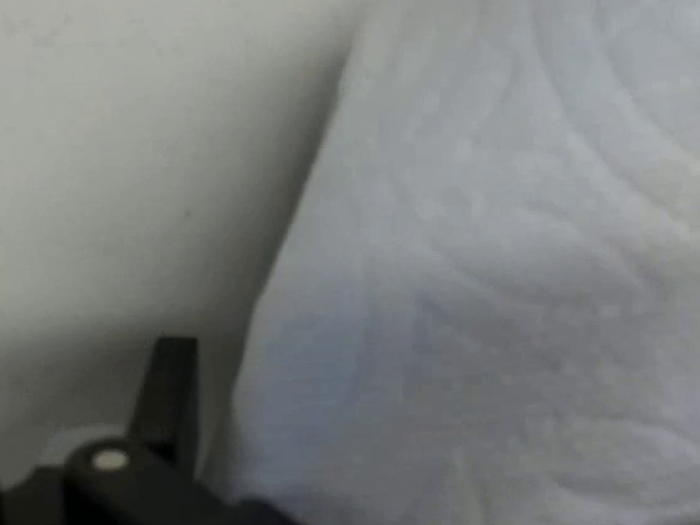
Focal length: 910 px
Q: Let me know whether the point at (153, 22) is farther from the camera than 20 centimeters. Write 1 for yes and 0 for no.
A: 0
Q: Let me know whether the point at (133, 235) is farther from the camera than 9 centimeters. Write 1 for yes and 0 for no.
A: 1
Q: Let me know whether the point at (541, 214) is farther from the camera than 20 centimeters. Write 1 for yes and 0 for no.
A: 0
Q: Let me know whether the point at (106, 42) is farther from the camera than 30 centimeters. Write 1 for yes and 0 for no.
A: 0
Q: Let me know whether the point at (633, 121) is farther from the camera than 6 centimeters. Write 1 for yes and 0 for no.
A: 1
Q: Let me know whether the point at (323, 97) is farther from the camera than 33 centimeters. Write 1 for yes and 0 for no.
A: 0
